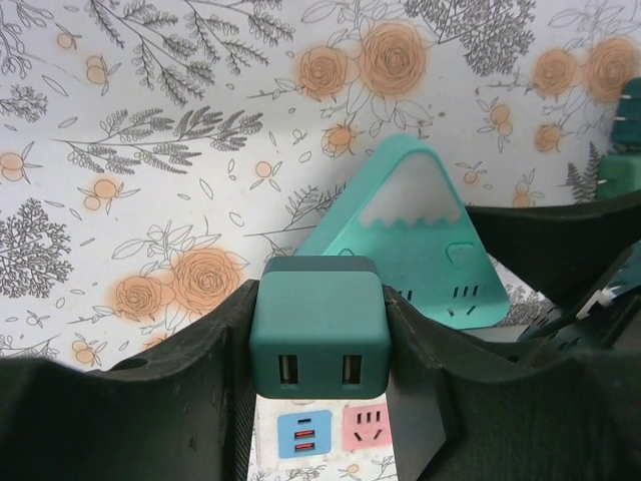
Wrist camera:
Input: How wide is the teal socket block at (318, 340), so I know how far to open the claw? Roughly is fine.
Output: Best guess: 39mm.
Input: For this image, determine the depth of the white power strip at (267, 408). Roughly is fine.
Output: Its depth is about 240mm.
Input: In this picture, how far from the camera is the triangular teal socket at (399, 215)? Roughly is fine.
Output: About 206mm from the camera.
